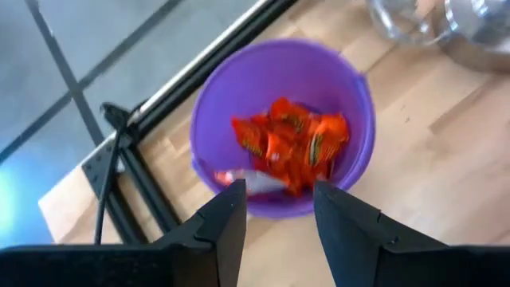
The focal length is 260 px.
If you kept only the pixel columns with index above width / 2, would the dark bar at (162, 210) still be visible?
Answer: no
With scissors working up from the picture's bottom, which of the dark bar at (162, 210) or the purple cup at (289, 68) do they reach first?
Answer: the dark bar
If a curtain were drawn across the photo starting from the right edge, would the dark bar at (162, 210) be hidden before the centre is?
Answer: no
